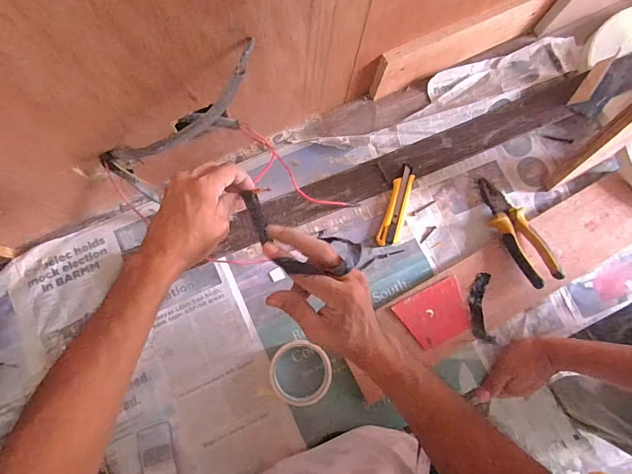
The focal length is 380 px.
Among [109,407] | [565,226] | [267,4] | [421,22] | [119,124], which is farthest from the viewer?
[565,226]

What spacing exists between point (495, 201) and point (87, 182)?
2.045 feet

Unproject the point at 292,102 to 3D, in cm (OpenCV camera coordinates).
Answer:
(-3.8, -20.6, 58.6)

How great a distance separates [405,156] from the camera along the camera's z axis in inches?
26.18

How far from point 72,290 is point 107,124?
295 millimetres

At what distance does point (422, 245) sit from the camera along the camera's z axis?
64.2 cm

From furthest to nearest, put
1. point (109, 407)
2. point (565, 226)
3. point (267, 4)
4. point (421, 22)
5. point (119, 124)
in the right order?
point (565, 226), point (421, 22), point (119, 124), point (267, 4), point (109, 407)

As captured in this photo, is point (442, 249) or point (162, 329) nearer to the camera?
point (162, 329)

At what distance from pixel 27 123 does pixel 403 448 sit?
0.546 metres

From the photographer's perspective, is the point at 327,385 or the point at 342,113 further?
the point at 342,113

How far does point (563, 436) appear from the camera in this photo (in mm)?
891

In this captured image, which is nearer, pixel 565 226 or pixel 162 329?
pixel 162 329

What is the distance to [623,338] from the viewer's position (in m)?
0.803

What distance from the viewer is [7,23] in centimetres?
27.8

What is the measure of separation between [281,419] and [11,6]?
0.554 m

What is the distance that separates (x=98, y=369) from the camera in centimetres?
29.9

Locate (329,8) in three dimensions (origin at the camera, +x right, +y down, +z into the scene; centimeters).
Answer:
(1.5, -26.3, 44.3)

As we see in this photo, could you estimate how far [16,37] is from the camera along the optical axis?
11.45 inches

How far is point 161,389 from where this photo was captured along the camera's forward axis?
1.820 feet

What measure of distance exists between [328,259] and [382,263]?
0.897ft

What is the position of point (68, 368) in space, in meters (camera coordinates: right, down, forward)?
(-0.197, 0.105, 0.290)

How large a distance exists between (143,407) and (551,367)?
58.8cm

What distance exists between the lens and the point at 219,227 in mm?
394
